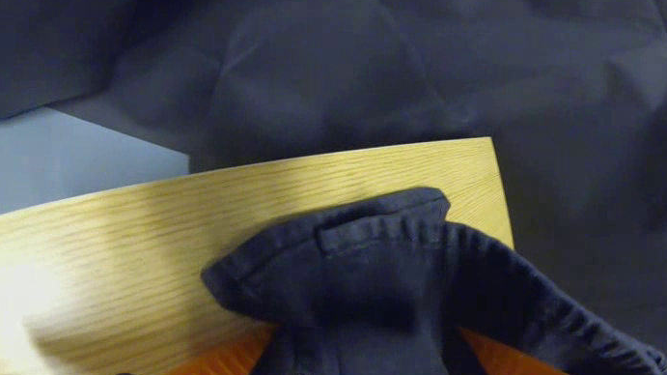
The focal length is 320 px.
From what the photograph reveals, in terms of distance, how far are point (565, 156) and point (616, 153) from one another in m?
0.082

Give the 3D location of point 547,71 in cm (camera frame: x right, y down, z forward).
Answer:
(28.6, -18.9, 32.1)

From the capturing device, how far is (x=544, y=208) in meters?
0.393

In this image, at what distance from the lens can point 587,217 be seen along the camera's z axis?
329 mm

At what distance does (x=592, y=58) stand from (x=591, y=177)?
0.188 meters

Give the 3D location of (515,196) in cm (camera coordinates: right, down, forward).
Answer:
(29.4, 1.4, 43.7)

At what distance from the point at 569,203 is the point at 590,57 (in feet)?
0.792

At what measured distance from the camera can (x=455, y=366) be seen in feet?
0.368

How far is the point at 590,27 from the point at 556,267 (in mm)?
414

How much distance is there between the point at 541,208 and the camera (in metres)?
0.399

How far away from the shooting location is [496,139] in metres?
0.433

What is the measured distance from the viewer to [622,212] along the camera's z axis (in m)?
0.277

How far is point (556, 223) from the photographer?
1.239 feet

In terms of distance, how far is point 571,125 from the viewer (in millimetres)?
323

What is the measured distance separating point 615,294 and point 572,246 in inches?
4.57

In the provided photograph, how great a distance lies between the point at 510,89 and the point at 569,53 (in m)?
0.116

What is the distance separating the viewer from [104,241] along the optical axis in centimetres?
10.9

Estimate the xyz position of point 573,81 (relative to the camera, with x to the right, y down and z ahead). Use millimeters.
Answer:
(313, -169, 297)
